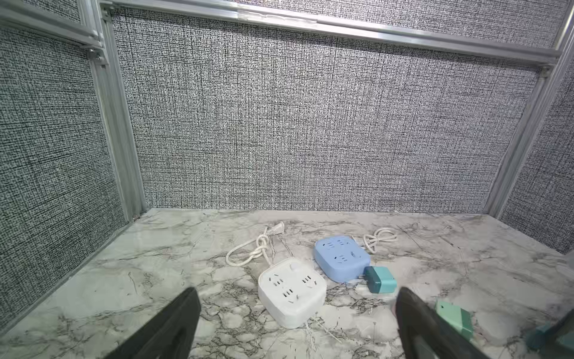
Poking the dark teal plug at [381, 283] so it drifts toward the white power strip: right or left side, as the camera sees it? right
If something is placed just right of the white power strip in the picture, is it on the side of the white power strip that faces the dark teal plug? yes
